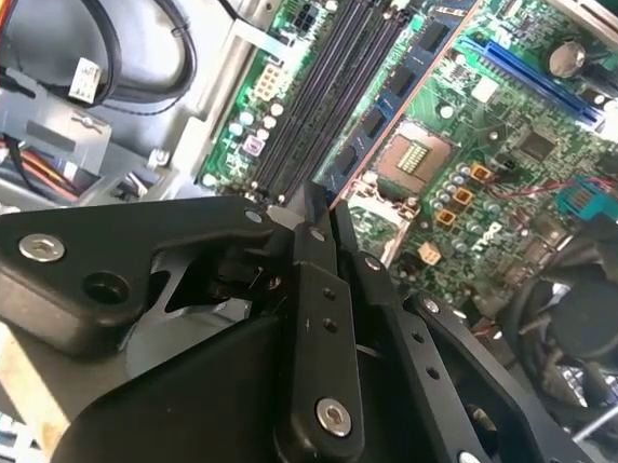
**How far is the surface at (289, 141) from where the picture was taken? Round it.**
27 cm.

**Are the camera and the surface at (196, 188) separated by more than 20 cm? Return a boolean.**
True

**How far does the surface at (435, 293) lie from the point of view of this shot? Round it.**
33 cm.

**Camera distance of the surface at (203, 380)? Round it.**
7 cm.

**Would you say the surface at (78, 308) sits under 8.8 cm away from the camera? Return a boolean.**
True

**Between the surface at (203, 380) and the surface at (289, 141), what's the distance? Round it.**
22 cm.

